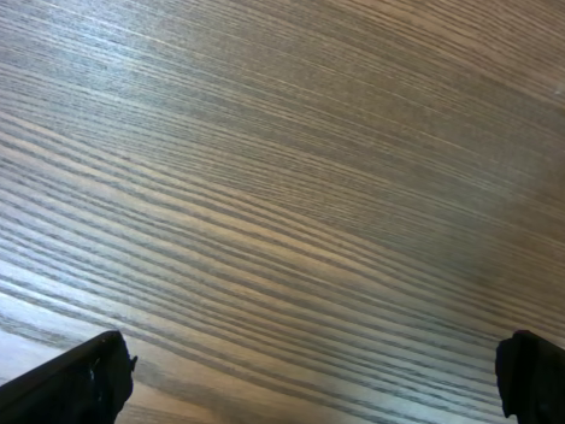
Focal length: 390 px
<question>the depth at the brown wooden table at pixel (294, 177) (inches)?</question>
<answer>about 9.3 in</answer>
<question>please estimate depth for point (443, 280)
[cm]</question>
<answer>about 24.9 cm</answer>
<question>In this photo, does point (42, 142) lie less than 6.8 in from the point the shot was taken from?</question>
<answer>no</answer>
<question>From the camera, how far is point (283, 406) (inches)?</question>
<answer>about 10.3 in</answer>
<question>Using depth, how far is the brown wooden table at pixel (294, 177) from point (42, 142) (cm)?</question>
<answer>about 14.1 cm</answer>
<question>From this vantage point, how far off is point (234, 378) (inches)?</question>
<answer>about 10.1 in</answer>
